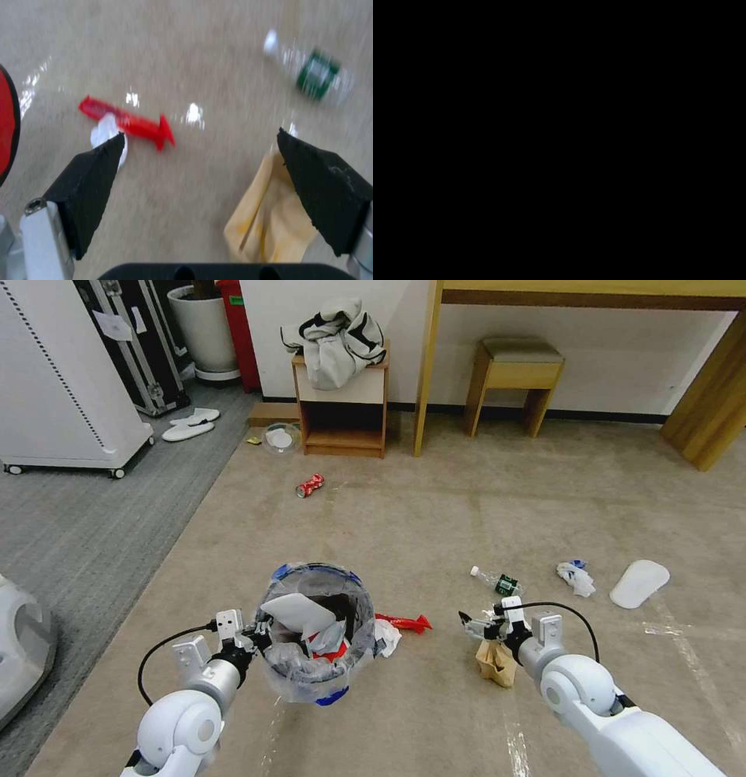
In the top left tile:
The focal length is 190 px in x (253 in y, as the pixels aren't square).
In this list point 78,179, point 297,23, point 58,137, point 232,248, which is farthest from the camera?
point 297,23

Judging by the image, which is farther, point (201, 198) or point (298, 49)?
point (298, 49)

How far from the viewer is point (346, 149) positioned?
0.356 meters

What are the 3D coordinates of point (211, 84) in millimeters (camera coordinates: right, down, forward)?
(58, -97, 439)

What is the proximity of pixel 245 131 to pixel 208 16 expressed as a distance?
283 millimetres

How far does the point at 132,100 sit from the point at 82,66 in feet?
0.559

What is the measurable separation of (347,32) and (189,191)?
481 millimetres

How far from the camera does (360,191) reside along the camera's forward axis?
0.072m

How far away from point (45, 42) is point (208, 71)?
0.470m

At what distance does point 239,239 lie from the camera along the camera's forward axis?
276 millimetres

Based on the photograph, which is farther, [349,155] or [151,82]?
[151,82]

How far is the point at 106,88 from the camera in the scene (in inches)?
18.11

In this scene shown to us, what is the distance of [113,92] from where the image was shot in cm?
45.5

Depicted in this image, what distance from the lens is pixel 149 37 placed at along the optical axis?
0.511 meters

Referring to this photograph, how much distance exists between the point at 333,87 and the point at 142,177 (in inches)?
16.88

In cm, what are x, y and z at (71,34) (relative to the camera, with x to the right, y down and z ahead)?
(-33.4, -22.9, 54.1)

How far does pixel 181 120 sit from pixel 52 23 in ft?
1.583

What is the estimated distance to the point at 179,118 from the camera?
0.414 metres

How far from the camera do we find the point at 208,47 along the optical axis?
481 millimetres

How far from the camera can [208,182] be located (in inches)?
14.12

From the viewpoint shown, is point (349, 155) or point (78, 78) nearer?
point (349, 155)

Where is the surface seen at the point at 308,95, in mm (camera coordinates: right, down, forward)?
(262, -72, 404)

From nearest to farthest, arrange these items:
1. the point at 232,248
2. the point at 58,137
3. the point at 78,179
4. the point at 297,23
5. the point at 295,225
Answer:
the point at 78,179 → the point at 232,248 → the point at 295,225 → the point at 58,137 → the point at 297,23
